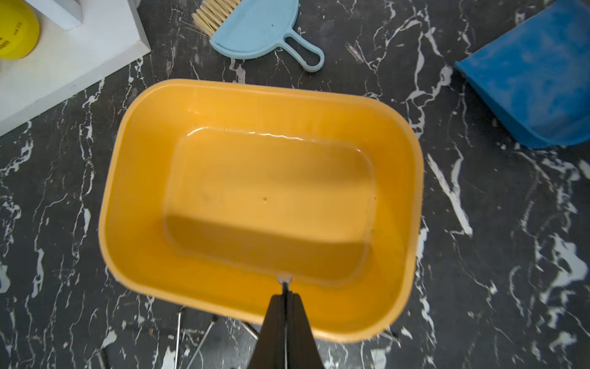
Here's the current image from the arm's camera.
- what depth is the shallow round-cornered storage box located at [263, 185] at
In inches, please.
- 8.8 inches
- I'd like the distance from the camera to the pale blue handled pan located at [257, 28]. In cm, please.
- 24.0 centimetres
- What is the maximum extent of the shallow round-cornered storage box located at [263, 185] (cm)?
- 24.6 centimetres
